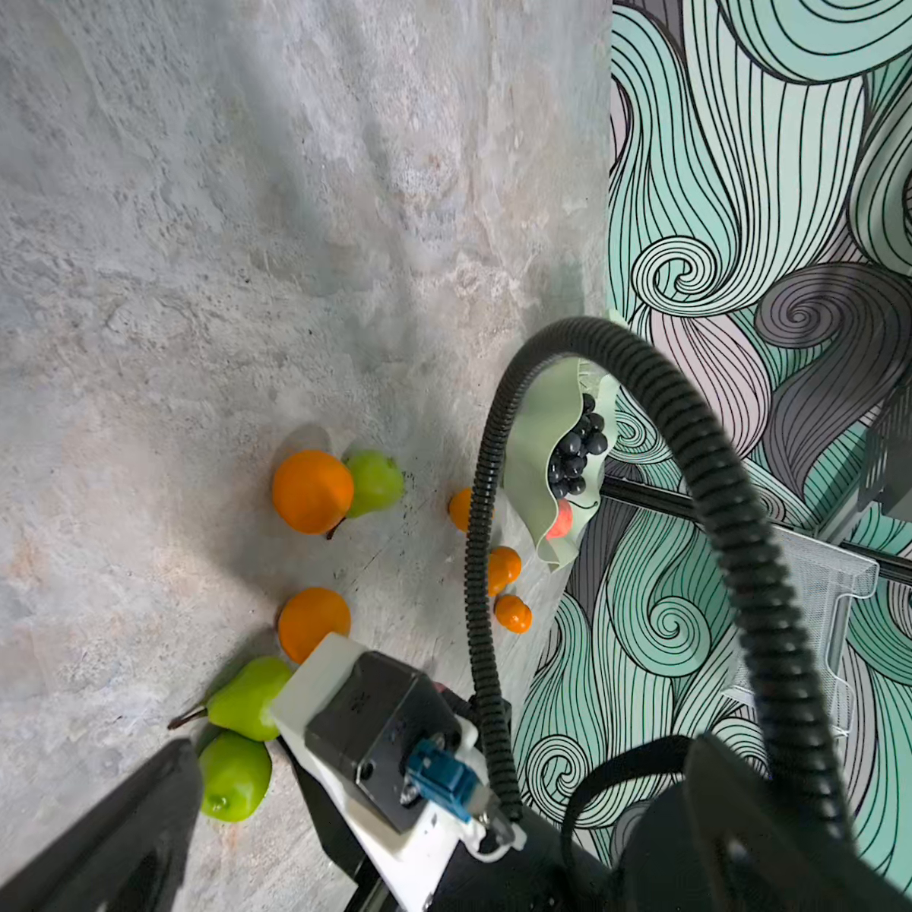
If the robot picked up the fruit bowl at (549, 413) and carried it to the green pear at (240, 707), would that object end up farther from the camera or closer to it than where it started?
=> closer
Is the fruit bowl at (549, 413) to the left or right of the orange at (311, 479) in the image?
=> right
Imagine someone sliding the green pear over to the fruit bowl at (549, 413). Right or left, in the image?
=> right
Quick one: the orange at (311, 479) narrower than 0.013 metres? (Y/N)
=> N
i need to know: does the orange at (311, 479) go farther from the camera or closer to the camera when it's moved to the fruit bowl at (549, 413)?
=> farther
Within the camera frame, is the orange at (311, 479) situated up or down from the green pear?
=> up
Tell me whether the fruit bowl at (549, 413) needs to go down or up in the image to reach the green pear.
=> down
